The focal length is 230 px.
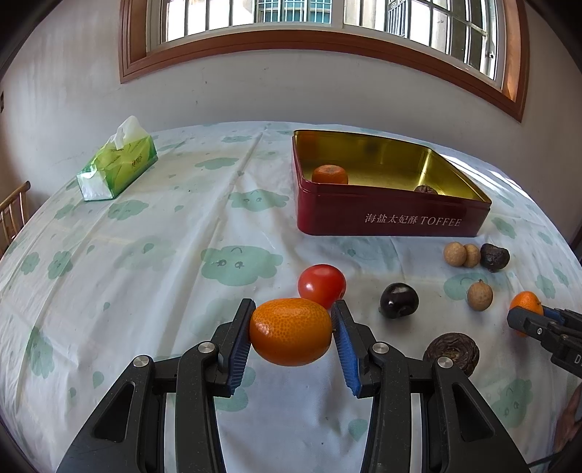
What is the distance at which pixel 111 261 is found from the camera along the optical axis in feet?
0.556

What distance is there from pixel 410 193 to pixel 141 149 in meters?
0.396

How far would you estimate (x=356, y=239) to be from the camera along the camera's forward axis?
0.201 m

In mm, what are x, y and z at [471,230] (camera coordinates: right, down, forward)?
(217, -10, 207)

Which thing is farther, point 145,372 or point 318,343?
point 318,343

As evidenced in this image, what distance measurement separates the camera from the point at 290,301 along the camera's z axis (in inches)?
4.27

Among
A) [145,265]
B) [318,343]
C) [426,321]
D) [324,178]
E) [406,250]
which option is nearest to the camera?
[318,343]

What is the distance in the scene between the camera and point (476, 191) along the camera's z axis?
21.3cm

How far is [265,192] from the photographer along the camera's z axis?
25.8cm

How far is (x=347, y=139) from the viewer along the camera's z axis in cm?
31.4

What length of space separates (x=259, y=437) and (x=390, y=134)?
62.2cm

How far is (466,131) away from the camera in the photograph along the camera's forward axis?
1.793ft

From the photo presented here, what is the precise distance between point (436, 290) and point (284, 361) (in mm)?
142

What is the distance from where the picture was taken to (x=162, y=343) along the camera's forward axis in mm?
119

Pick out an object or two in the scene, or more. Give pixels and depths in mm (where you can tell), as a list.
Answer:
- cloud-print tablecloth [145, 255]: 178 mm
- green tissue box [118, 163]: 254 mm
- red tomato [321, 286]: 134 mm
- red toffee tin [390, 218]: 194 mm
- orange mandarin [290, 331]: 94 mm
- dark wrinkled fruit [425, 190]

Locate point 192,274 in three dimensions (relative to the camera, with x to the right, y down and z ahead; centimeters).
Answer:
(-7.8, 3.0, 16.5)

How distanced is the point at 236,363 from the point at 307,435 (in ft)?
0.210

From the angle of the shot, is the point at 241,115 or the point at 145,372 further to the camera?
the point at 241,115
